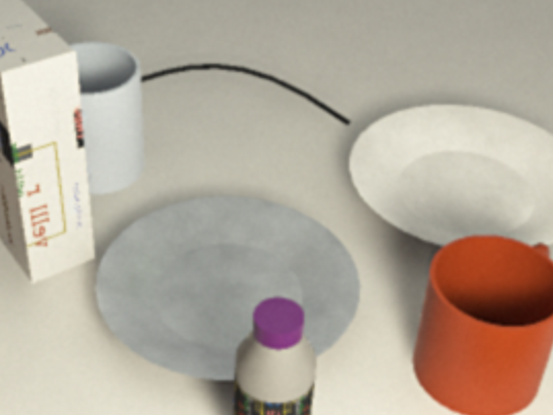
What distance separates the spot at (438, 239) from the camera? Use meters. The camera is 0.80 m from the spot at (438, 239).
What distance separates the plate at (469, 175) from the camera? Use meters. The camera is 0.89 m from the plate at (469, 175).
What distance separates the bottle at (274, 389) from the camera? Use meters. The camera is 0.59 m from the bottle at (274, 389).
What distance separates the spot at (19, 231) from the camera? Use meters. The camera is 0.74 m from the spot at (19, 231).
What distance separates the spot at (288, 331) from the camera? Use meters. The camera is 0.57 m from the spot at (288, 331).
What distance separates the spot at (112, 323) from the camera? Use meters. The camera is 0.71 m from the spot at (112, 323).
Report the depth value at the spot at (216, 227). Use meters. The spot at (216, 227) sits about 0.81 m away.
